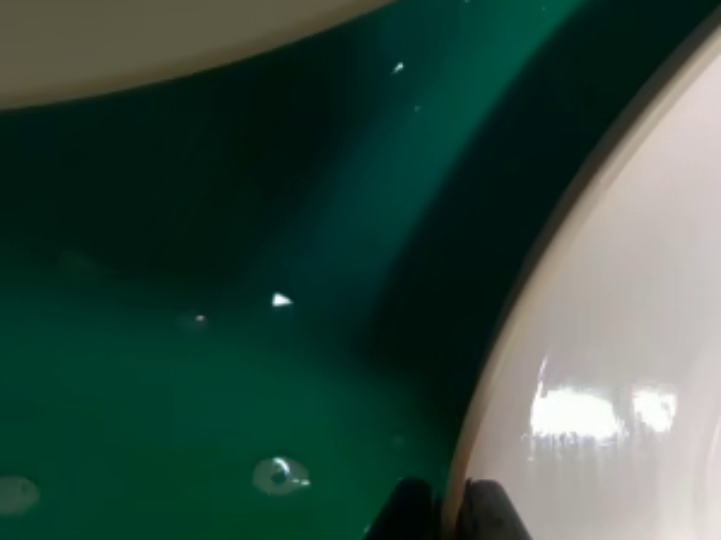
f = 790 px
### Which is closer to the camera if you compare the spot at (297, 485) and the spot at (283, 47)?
spot at (283, 47)

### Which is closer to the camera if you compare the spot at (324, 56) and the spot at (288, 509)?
spot at (324, 56)

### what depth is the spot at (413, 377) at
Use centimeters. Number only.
10.6

